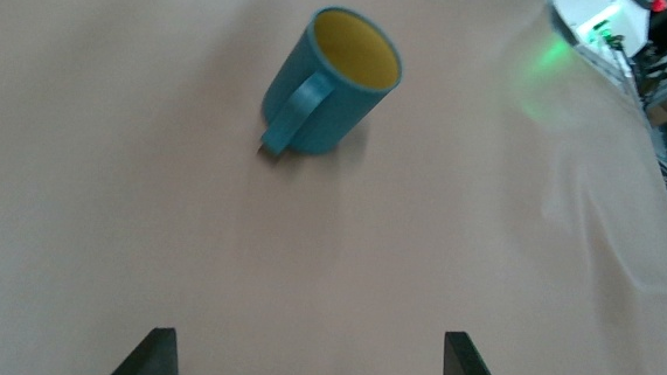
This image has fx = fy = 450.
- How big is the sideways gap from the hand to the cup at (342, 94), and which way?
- The horizontal offset in the image from the tool tip to the cup at (342, 94) is 12 mm to the right.
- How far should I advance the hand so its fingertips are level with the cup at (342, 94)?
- The remaining forward travel before the fingers are even with the cup at (342, 94) is 161 mm.
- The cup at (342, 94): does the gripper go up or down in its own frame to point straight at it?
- To aim directly at the cup at (342, 94), the end effector must shift, in its own frame, up.
